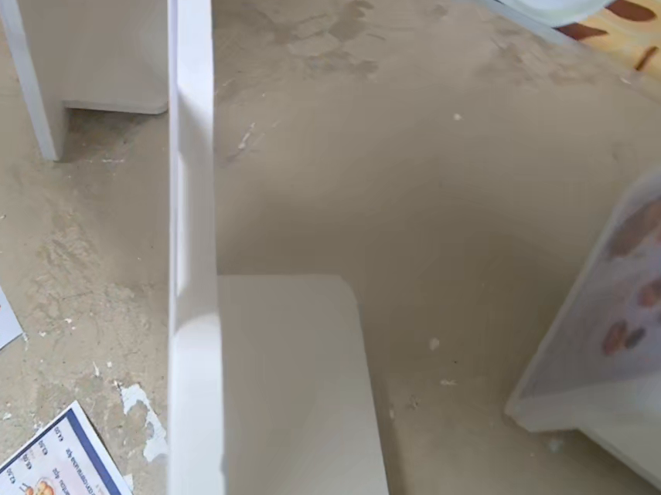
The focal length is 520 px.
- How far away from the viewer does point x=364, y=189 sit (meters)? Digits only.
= 0.384
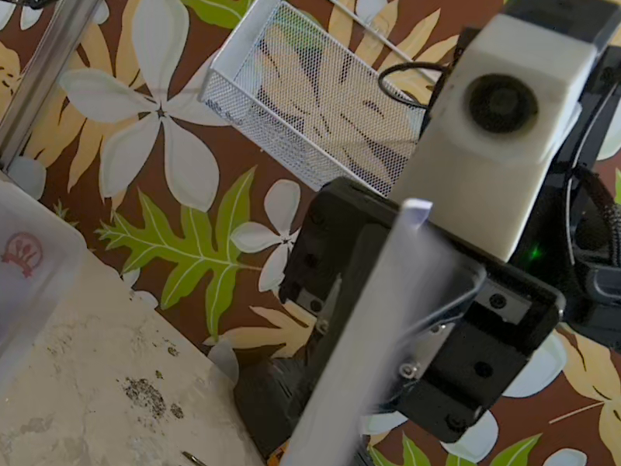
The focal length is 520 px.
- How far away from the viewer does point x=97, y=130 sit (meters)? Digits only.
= 0.703
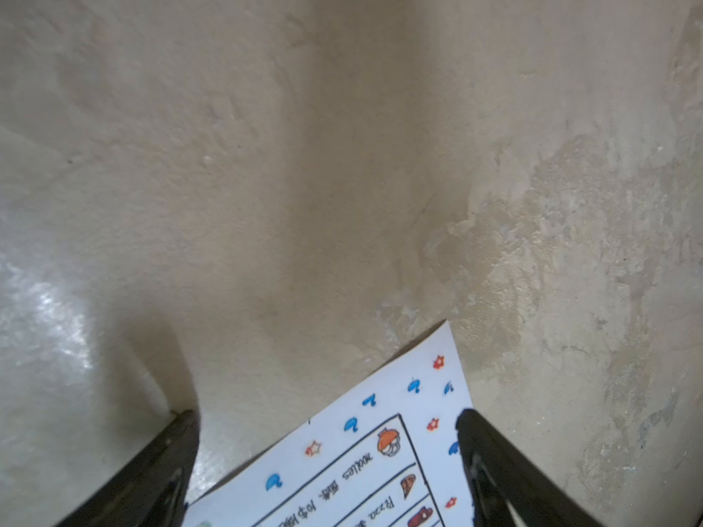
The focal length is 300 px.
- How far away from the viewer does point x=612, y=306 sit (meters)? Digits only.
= 0.194
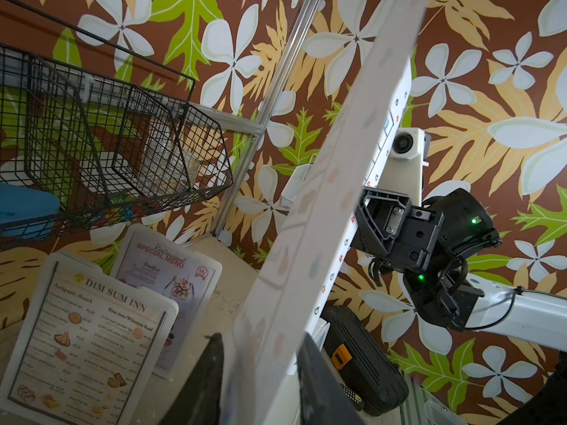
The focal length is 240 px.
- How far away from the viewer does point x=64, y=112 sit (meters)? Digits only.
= 0.272
